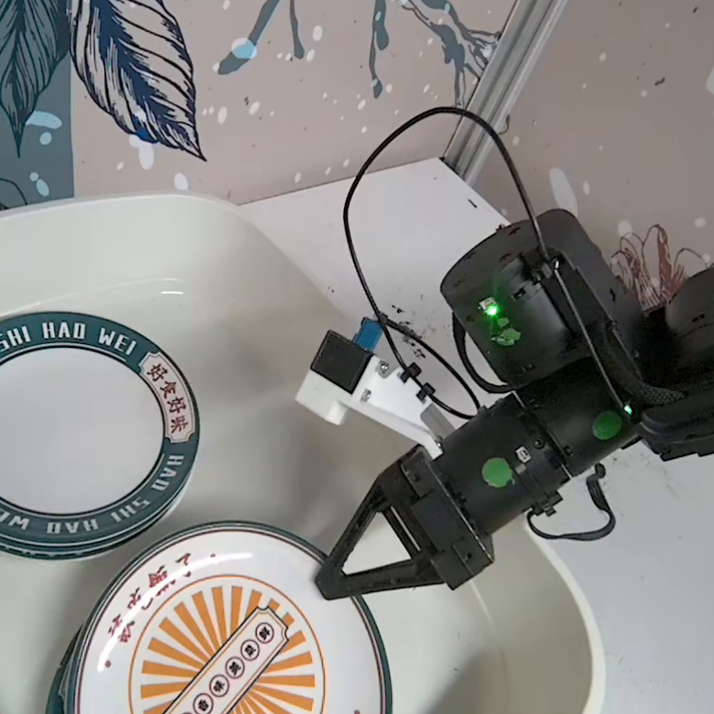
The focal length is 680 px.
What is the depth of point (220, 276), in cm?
57.4
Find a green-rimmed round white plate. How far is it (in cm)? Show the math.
Position in the image: (225, 674)
Edge pixels: (66, 709), (388, 709)
Size in the image = 388 − 66 = 322 px
Physical size ≈ 18.4 cm
Depth = focal length × physical size / size in the image = 680 × 18.4 / 322 = 38.9 cm
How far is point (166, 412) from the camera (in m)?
0.494
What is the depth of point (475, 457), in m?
0.367
